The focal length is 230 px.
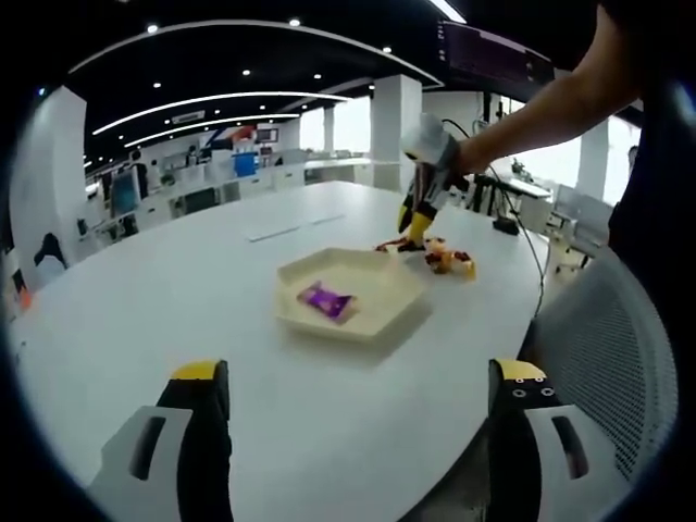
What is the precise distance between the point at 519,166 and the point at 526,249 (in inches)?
125.17

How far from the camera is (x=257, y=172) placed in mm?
2485

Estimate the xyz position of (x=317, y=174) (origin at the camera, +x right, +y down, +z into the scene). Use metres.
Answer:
(-0.623, -1.396, 3.387)

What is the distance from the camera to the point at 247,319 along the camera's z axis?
29.3 cm

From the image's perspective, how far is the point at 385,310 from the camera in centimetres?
31.1

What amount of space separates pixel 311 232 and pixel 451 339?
442mm

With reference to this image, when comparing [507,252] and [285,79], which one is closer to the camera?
[507,252]

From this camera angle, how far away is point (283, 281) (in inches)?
13.80

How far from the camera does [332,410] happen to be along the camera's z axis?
18.4 centimetres

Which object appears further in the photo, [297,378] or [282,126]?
[282,126]

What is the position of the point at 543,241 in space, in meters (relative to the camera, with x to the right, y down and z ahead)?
(0.614, -0.071, 0.571)

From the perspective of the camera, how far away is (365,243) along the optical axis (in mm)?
524

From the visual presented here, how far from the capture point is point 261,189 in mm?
2256

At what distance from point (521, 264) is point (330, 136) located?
19.791 ft

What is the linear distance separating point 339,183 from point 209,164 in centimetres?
168.5

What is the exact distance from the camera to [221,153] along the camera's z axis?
6.479 ft

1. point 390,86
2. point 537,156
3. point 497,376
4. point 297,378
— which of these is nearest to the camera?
point 497,376

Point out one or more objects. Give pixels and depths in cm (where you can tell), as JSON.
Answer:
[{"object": "grey mesh chair", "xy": [609, 359]}, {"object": "purple snack packet", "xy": [326, 301], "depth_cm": 30.1}, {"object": "cream hexagonal tray", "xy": [364, 327]}]
